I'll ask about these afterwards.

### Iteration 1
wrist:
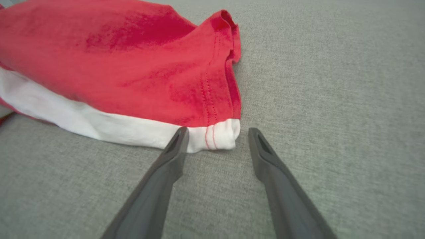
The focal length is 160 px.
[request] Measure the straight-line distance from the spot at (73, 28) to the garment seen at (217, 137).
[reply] 0.151 metres
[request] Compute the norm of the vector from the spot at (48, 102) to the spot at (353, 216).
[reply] 0.215 metres
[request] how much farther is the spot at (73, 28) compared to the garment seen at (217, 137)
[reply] 0.034 metres
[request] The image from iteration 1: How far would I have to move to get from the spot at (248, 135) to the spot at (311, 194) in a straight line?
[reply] 0.044 metres
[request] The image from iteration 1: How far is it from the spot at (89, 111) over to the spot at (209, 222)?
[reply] 0.109 metres

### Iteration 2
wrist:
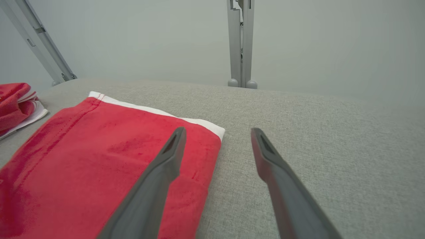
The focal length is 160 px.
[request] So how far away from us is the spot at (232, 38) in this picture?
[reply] 0.536 metres
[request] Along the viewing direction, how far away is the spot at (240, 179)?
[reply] 0.166 metres
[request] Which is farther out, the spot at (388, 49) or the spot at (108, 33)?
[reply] the spot at (108, 33)
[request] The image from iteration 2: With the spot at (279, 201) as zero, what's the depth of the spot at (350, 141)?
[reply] 0.125 metres
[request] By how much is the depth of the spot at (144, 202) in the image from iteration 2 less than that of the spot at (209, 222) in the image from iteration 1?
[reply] 0.020 metres
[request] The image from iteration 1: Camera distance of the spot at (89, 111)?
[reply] 0.116 metres
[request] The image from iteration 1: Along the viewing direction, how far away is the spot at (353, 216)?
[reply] 0.074 metres
